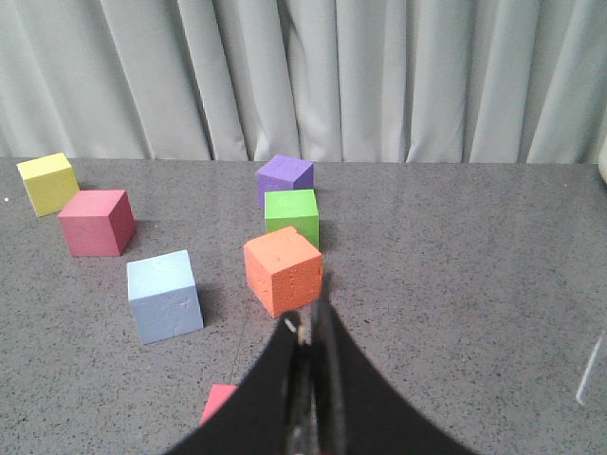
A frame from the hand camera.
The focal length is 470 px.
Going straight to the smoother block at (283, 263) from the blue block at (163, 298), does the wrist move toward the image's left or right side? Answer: right
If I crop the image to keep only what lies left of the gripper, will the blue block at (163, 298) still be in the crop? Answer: yes
